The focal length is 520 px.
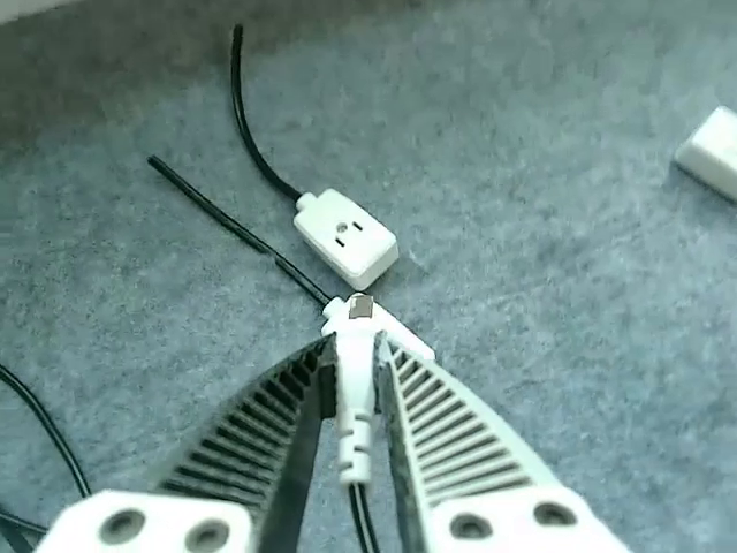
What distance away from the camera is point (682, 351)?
0.26 m

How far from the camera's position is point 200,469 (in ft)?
0.28

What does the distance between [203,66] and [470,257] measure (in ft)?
0.69

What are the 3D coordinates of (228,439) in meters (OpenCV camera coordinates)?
(-0.025, 0.029, 0.095)

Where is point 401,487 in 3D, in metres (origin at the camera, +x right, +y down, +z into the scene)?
(0.006, 0.038, 0.094)

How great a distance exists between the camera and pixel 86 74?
334mm

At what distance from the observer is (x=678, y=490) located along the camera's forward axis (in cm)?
23.5

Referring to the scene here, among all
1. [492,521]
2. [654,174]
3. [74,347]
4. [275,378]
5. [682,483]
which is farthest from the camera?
[654,174]

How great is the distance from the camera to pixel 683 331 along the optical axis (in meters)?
0.26

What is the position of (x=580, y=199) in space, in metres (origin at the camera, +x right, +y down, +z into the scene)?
(0.119, -0.044, 0.293)

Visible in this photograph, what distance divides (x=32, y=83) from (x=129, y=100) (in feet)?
0.22

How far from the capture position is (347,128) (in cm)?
31.6

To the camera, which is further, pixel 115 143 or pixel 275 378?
pixel 115 143

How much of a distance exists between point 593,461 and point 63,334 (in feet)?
0.88

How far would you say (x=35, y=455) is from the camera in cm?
24.6

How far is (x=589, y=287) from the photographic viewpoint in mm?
273

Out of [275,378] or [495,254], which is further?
[495,254]

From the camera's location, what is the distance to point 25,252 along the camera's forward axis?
28.6 centimetres

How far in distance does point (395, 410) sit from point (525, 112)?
263 mm

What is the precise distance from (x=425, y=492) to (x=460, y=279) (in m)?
0.20

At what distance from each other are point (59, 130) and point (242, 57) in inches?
4.76

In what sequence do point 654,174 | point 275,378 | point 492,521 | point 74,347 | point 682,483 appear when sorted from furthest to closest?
point 654,174
point 74,347
point 682,483
point 275,378
point 492,521
